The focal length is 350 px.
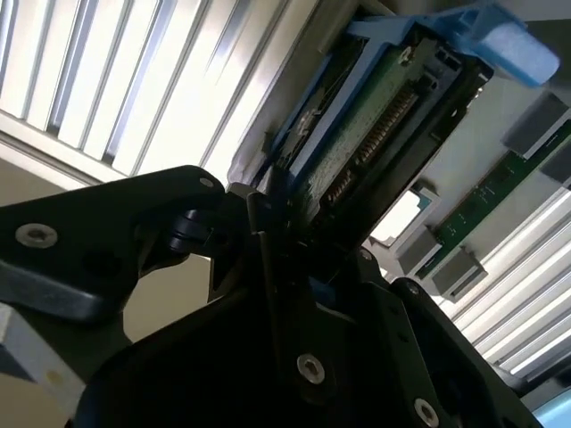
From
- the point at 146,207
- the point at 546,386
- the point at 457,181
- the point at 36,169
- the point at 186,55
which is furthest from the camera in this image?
the point at 546,386

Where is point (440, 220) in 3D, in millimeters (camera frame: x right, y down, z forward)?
(115, 6, 260)

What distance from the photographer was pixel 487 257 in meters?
0.29

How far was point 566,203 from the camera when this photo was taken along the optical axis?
0.26 meters

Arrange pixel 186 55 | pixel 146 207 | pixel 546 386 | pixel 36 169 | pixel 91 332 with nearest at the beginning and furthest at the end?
pixel 91 332 < pixel 146 207 < pixel 186 55 < pixel 36 169 < pixel 546 386

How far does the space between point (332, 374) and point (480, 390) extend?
4.3cm

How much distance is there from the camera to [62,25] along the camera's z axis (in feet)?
0.72

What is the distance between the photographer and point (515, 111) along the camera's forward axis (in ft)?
0.73

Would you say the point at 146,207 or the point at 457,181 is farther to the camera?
the point at 457,181

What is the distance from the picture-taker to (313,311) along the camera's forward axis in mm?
80

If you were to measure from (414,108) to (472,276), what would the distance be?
210 mm

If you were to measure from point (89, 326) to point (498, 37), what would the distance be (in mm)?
112

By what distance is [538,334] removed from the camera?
326mm

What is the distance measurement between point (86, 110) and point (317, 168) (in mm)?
195

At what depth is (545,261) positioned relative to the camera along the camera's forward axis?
286mm

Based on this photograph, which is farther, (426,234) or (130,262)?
(426,234)

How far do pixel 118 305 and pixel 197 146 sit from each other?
0.653 feet

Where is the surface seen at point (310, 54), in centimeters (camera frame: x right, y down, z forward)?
(1.6, -9.7, 21.6)

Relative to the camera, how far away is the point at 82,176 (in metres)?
0.27

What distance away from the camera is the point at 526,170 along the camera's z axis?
22.0 centimetres

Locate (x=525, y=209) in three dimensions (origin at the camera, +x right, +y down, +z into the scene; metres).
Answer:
(0.176, -0.002, 0.255)

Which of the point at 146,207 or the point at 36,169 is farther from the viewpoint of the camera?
the point at 36,169
